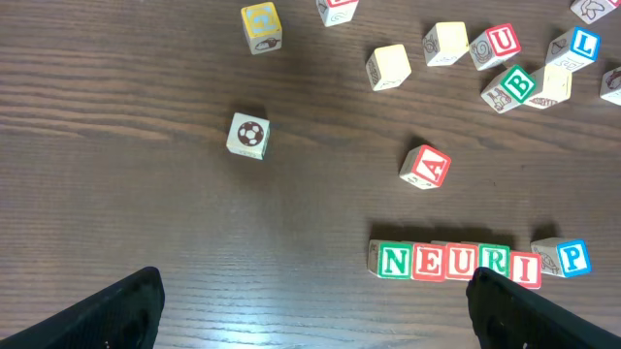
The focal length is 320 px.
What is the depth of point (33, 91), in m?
0.277
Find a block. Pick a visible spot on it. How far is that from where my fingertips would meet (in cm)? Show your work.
Where the fingertips would meet: at (309, 286), depth: about 9.5 cm
Block: at (268, 19), depth: about 27.8 cm
Forward = object depth - fingertip depth = 27.8 - 9.5 = 18.3 cm
Right of the fingertips: about -3.9 cm
Down from the fingertips: about -17.1 cm
Straight-line distance = sqrt(forward^2 + right^2 + down^2) = sqrt(18.3^2 + (-3.9)^2 + (-17.1)^2) = 25.3 cm
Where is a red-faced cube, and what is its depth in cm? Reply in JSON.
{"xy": [525, 261], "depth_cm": 27.8}
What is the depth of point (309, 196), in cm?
29.3
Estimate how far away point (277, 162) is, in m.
0.294
